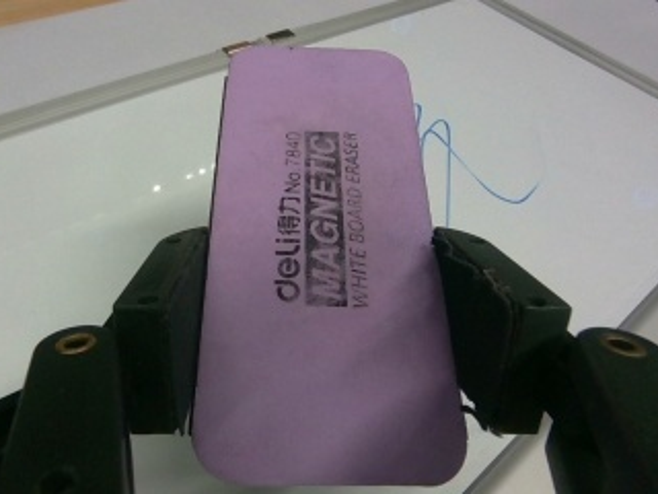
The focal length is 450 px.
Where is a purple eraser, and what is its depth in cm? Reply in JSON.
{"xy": [327, 410], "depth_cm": 8.2}
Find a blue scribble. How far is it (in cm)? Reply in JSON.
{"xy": [439, 130], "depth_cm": 25.2}
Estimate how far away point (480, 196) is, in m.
0.223
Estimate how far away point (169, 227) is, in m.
0.193
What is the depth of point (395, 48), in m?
0.301
